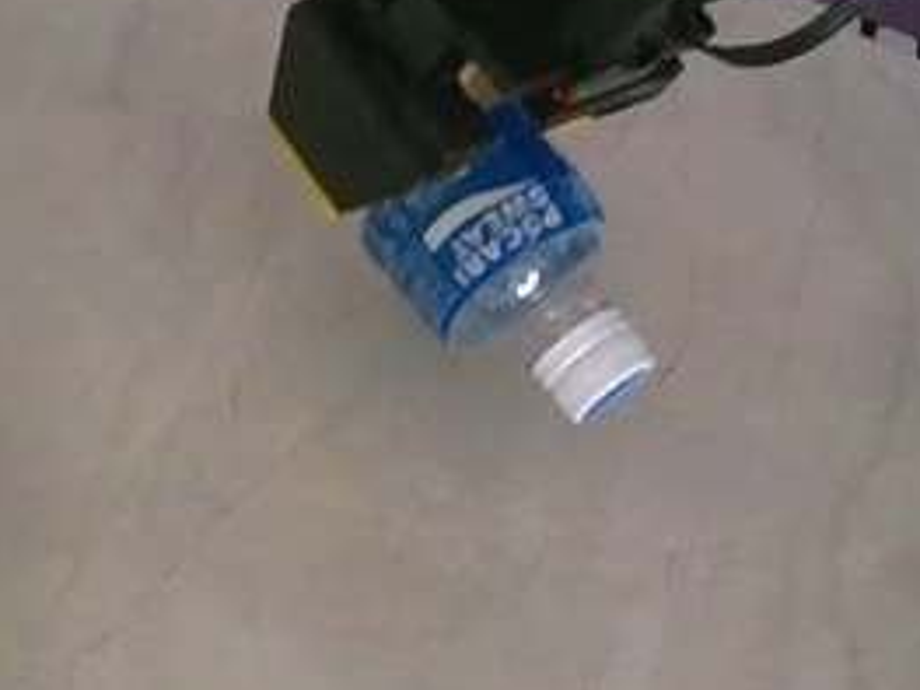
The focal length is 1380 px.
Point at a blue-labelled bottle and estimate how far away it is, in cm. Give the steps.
Pixel: (491, 246)
Opposite edges: (448, 341), (598, 227)
Apparent size = √((598 - 448)² + (341 - 227)²) = 188 px
Physical size ≈ 5.5 cm
Depth = focal length · physical size / apparent size = 1380 · 5.5 / 188 = 40.4 cm
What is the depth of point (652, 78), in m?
0.392
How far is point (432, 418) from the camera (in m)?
0.444
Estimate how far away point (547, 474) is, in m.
0.441
